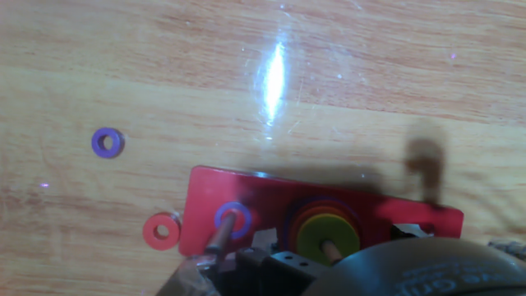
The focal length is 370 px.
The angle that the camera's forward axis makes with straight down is 3 degrees.
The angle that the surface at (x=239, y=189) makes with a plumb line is 88 degrees.
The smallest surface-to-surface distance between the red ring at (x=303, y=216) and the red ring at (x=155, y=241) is 0.074 meters.
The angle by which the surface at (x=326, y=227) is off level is 4 degrees.
